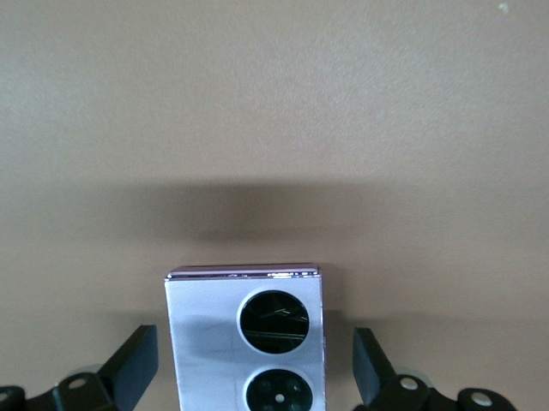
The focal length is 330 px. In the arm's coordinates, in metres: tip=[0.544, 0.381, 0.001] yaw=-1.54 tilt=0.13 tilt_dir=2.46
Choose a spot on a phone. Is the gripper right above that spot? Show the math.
Phone: at (246, 330)
Going straight down, the gripper lands at: (256, 334)
Gap right in the picture ≈ -0.002 m
Gap up in the picture ≈ 0.012 m
Picture right, in the arm's axes = (cos(yaw), sin(yaw)) = (cos(-1.54), sin(-1.54)) = (0.031, -1.000)
Picture up, in the arm's axes = (-sin(yaw), cos(yaw)) = (1.000, 0.031)
Move = gap right · picture right + gap up · picture up = -0.002 · (0.031, -1.000) + 0.012 · (1.000, 0.031) = (0.012, 0.002) m
New position = tip + move = (0.544, 0.381) + (0.012, 0.002) = (0.556, 0.383) m
Length of the move = √(0.012² + 0.002²) = 0.012 m
Lined up (within 0.02 m)? 0.012 < 0.02, so yes
